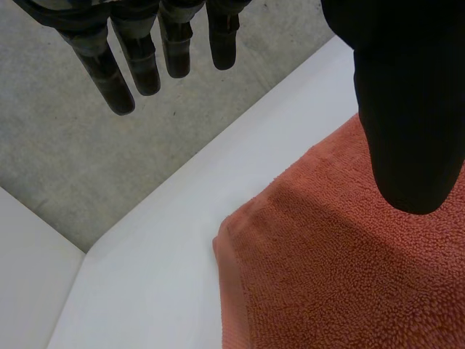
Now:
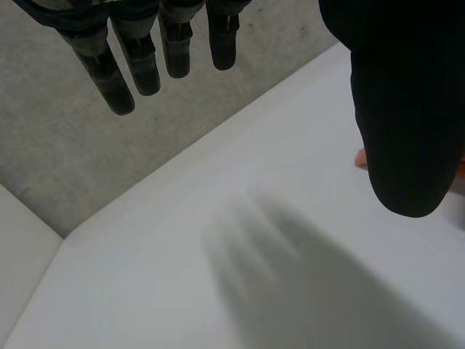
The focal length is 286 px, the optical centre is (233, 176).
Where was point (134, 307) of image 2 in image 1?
[198, 309]
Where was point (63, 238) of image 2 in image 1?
[85, 252]
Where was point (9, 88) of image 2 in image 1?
[17, 93]
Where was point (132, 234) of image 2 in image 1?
[169, 233]
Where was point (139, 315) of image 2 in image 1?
[207, 318]
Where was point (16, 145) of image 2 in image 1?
[28, 155]
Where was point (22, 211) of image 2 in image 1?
[40, 226]
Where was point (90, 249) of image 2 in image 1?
[120, 256]
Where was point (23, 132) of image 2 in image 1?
[35, 140]
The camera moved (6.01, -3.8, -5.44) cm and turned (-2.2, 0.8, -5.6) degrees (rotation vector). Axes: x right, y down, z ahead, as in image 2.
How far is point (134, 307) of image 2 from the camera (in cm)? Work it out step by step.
Same point in image 1: (198, 309)
Lens distortion: small
Without the rotation = (198, 309) rotated by (2.2, -0.8, 5.6) degrees = (182, 292)
Disparity in x = 182 − 134 = 48 px
Pixels from centre = 182 − 233 = -51 px
Depth = (focal length × move right − pixels from centre × move ahead) ÷ disparity = (286 × 6.01 − (-51) × (-5.44)) ÷ 48 = (1718.86 − 277.44) ÷ 48 = 1441.42 ÷ 48 = 30.0 cm
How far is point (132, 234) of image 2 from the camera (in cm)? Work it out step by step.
Same point in image 1: (169, 233)
Lens distortion: small
Without the rotation = (169, 233) rotated by (2.2, -0.8, 5.6) degrees = (161, 215)
Disparity in x = 161 − 132 = 29 px
Pixels from centre = 161 − 233 = -72 px
Depth = (focal length × move right − pixels from centre × move ahead) ÷ disparity = (286 × 6.01 − (-72) × (-5.44)) ÷ 29 = (1718.86 − 391.68) ÷ 29 = 1327.18 ÷ 29 = 45.8 cm
